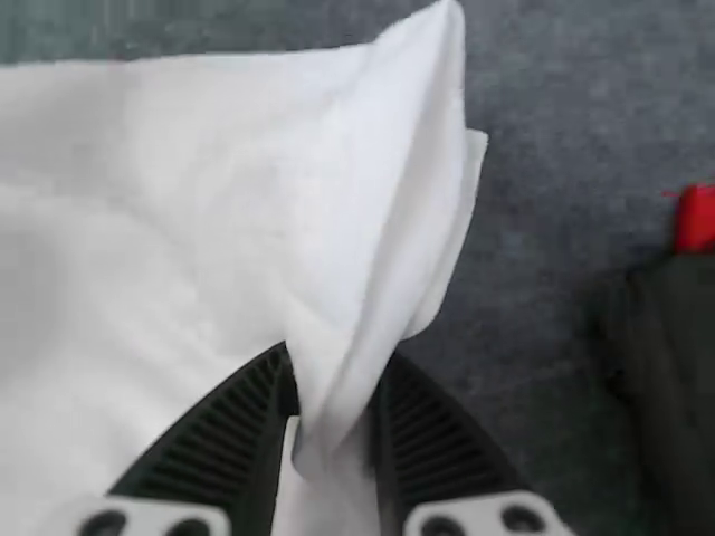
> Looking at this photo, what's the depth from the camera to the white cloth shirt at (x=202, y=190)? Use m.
0.147
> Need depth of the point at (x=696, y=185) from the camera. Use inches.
8.3
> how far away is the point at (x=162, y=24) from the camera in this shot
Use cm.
19.2
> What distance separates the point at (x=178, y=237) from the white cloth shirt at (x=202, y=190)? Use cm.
1.5
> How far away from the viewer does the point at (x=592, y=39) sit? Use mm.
219
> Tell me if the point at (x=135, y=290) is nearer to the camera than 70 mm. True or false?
False
